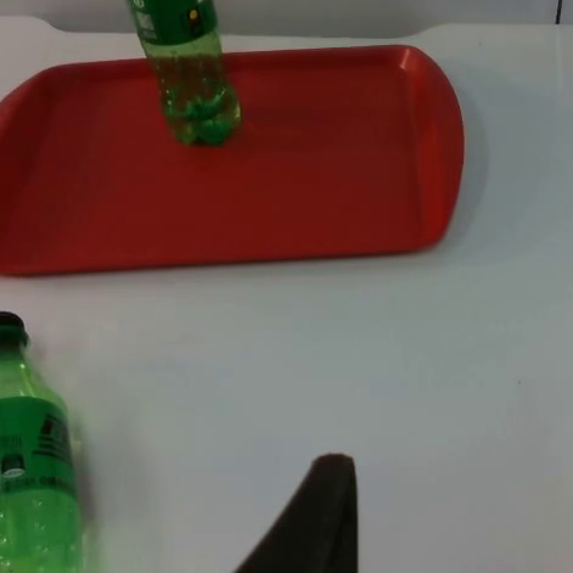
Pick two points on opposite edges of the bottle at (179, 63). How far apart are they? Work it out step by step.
Actual size ≈ 5.3 cm
Endpoints: (155, 71), (221, 50)
Size in pixels = sqrt((221 - 155)^2 + (71 - 50)^2) = 69 px
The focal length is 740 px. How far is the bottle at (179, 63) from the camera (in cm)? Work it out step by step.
Distance = focal length * actual size / size in pixels = 740 * 5.3 / 69 = 56.8 cm
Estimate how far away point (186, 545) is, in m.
0.404
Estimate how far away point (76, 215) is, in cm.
57.1
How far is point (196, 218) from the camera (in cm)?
56.4
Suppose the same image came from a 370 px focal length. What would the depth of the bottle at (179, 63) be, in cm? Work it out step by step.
Distance = focal length * actual size / size in pixels = 370 * 5.3 / 69 = 28.4 cm
